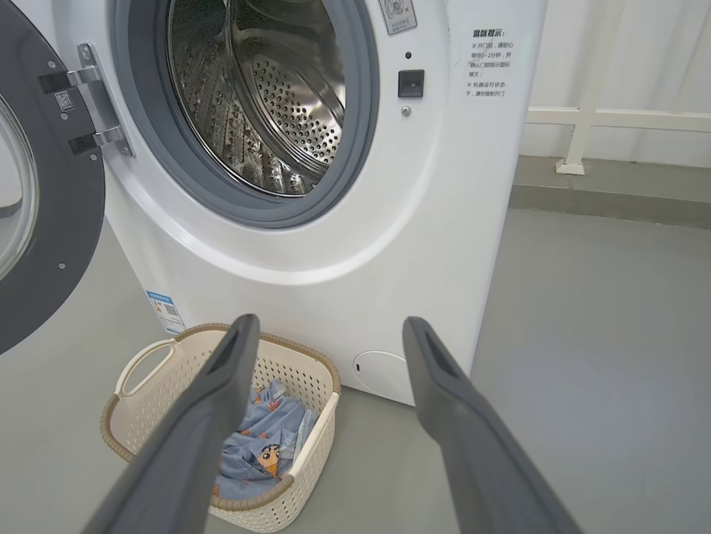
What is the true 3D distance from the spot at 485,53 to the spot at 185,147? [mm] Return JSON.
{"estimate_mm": 378}
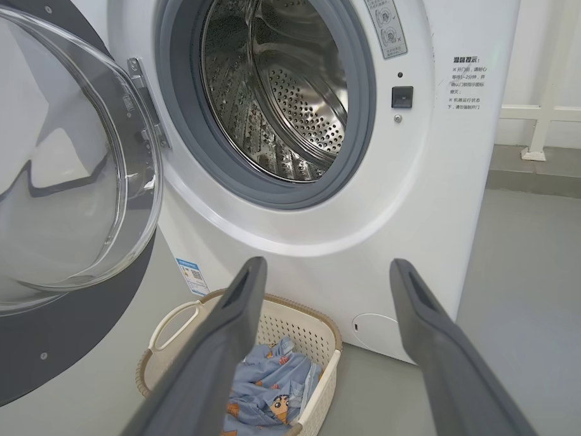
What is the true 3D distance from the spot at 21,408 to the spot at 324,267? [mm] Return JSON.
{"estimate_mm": 624}
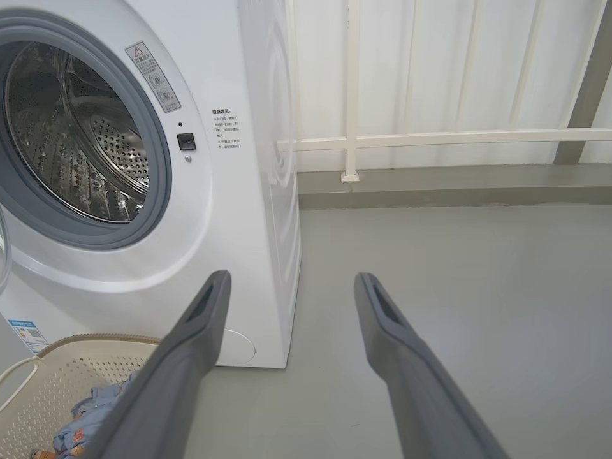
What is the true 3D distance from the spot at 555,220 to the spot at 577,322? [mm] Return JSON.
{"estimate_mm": 500}
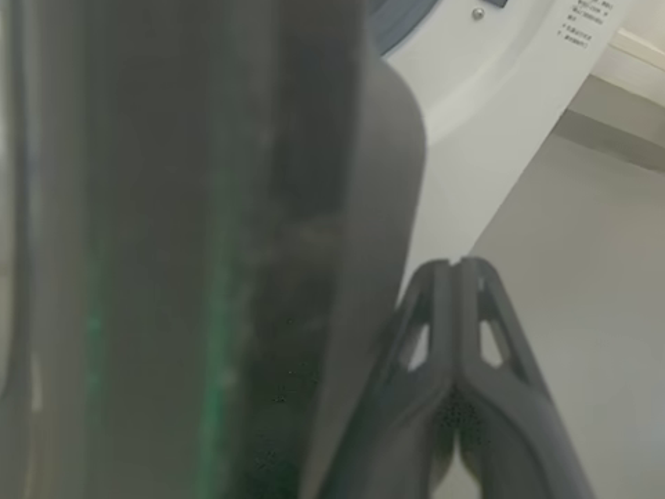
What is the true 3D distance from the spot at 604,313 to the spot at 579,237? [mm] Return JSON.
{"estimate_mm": 174}
